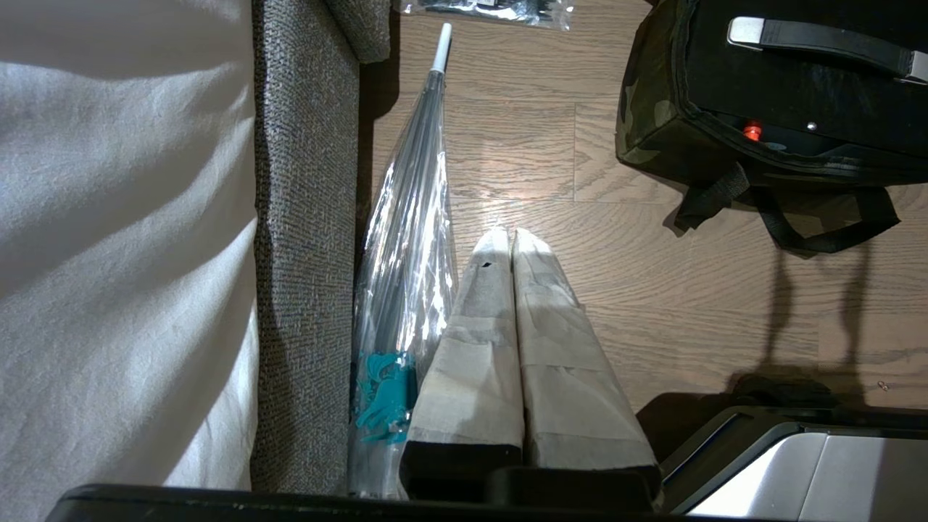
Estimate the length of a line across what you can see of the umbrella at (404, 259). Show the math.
Physical size ≈ 11.3 cm
Endpoints: (364, 254), (454, 266)
Apparent size = √((454 - 364)² + (266 - 254)²) = 91 px
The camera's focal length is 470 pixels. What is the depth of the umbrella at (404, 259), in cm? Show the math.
Depth = focal length · physical size / apparent size = 470 · 11.3 / 91 = 58.4 cm
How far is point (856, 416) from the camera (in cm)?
36.2
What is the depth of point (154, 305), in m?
0.199
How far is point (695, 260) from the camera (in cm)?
60.6
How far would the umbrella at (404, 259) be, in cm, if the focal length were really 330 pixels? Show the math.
Depth = focal length · physical size / apparent size = 330 · 11.3 / 91 = 41.0 cm
